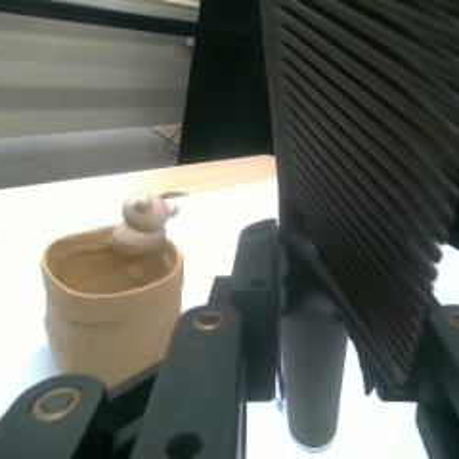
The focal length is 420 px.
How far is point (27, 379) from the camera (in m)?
0.240
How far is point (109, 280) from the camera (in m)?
0.272
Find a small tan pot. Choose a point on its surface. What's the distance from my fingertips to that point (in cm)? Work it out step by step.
Where the fingertips would meet: pixel (311, 253), depth ≈ 11.2 cm
Small tan pot: pixel (100, 272), depth ≈ 26.6 cm
Forward = object depth − fingertip depth = 26.6 − 11.2 = 15.4 cm
Right of the fingertips ≈ -12.1 cm
Down from the fingertips ≈ 2.1 cm
Straight-line distance = √(forward² + right² + down²) = √(15.4² + (-12.1)² + 2.1²) = 19.7 cm
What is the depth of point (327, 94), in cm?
6.8
